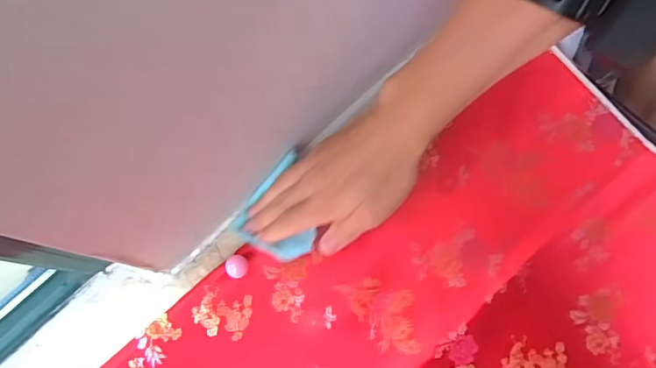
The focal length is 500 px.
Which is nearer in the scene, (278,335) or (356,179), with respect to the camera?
(356,179)

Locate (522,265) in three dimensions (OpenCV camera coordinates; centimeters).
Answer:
(18.0, 7.5, 46.0)

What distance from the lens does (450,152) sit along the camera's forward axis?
491 millimetres

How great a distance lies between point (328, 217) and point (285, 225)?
0.046 metres

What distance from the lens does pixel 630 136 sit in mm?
488

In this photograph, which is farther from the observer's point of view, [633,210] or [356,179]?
[633,210]

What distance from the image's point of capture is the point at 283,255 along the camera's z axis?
0.453 m

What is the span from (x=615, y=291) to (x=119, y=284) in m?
0.464

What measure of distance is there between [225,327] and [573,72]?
417mm

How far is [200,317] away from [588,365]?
1.148 feet

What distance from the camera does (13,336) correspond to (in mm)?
461

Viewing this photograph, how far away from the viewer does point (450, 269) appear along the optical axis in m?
0.464

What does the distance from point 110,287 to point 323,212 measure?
0.226 meters

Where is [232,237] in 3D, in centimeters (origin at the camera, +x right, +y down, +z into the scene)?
(-9.3, 5.2, 48.4)

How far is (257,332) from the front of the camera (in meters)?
0.454

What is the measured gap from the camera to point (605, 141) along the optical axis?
0.488m

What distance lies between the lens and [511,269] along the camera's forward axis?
45.9cm

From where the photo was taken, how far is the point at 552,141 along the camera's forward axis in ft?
1.603

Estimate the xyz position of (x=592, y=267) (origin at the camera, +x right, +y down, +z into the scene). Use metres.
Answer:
(0.246, 0.078, 0.462)

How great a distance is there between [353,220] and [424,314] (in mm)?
124

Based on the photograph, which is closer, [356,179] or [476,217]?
[356,179]
